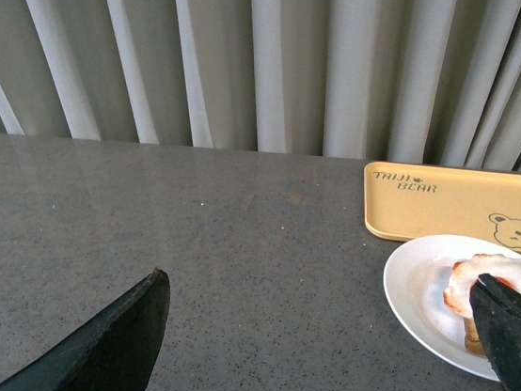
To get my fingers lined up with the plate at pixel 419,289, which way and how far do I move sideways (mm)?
145 mm to the right
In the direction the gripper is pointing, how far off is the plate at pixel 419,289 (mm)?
241 mm
